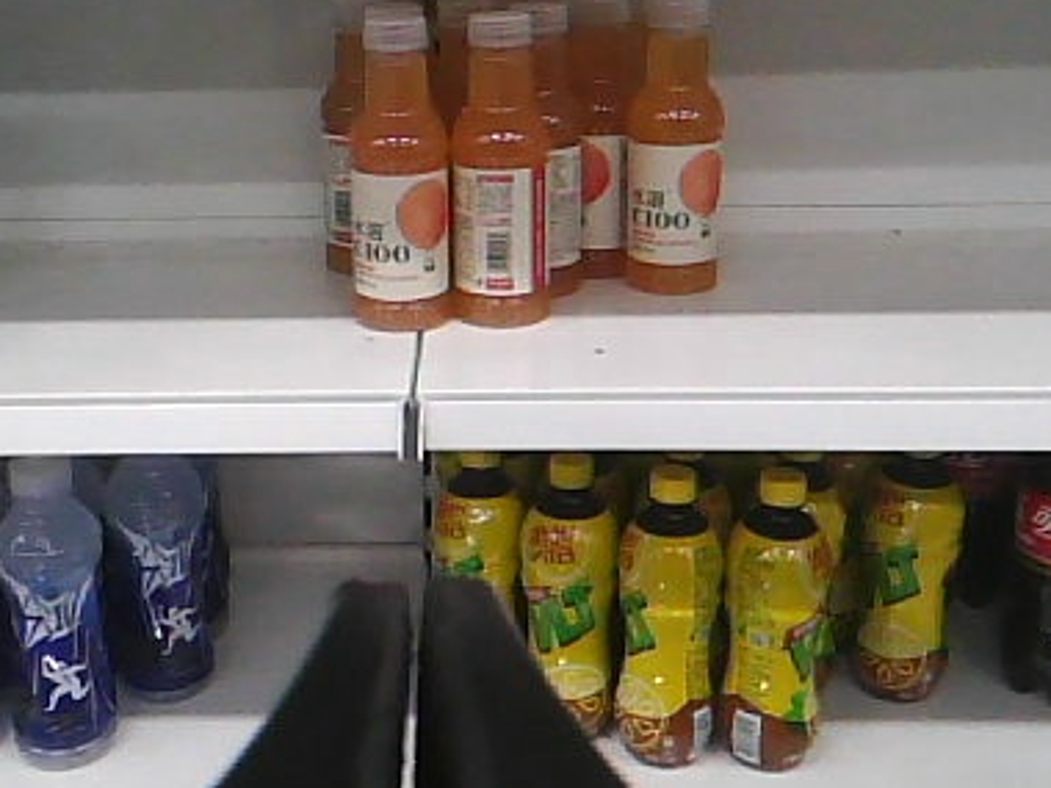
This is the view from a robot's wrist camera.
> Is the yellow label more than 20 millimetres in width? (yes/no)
yes
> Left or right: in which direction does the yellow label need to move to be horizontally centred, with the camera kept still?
left
